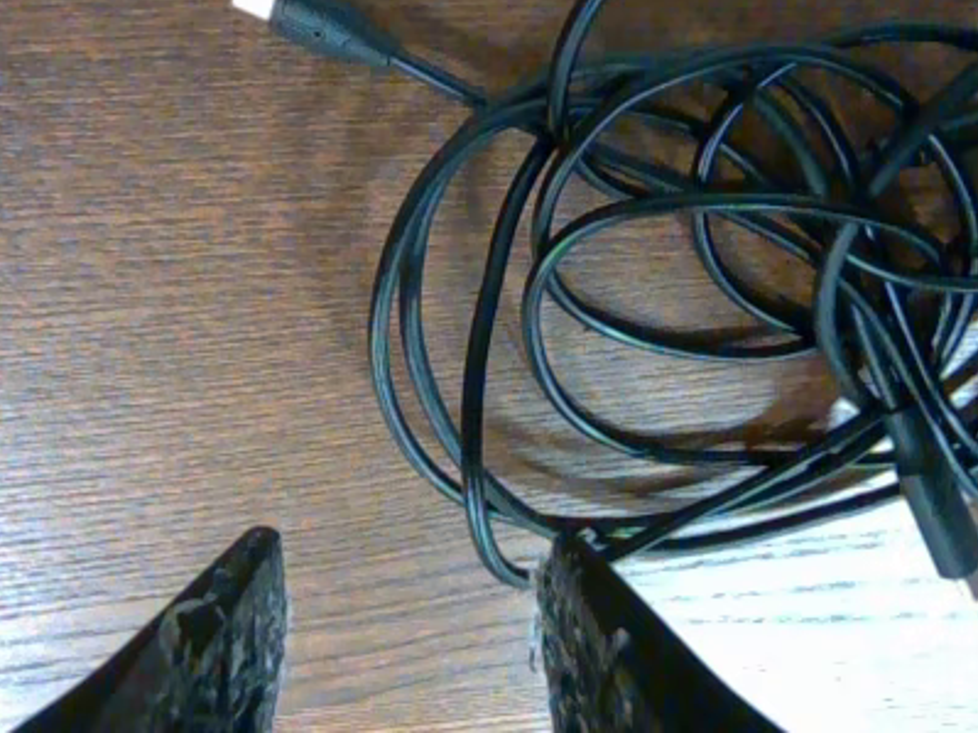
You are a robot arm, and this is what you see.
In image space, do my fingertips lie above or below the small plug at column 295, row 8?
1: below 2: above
1
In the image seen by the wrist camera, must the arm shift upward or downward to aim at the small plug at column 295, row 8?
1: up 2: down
1
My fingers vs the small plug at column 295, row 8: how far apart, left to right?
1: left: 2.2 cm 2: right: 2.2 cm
1
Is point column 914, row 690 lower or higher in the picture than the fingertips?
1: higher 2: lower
2
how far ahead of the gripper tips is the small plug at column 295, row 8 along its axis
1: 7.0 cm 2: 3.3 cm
1
